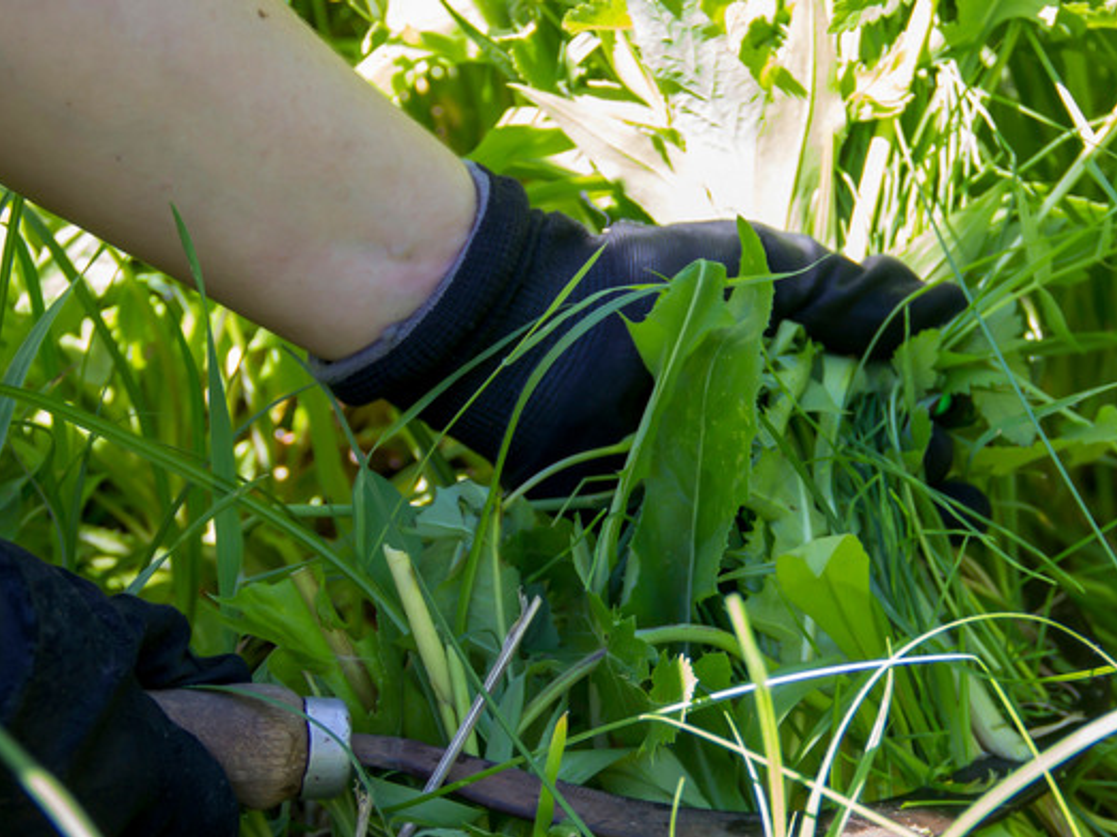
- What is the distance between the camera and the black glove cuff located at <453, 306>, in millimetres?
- 579 mm
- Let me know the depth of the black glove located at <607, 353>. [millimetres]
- 579 mm
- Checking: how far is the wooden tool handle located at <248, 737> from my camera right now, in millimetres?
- 454 mm
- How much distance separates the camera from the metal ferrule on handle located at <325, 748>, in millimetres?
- 465 mm
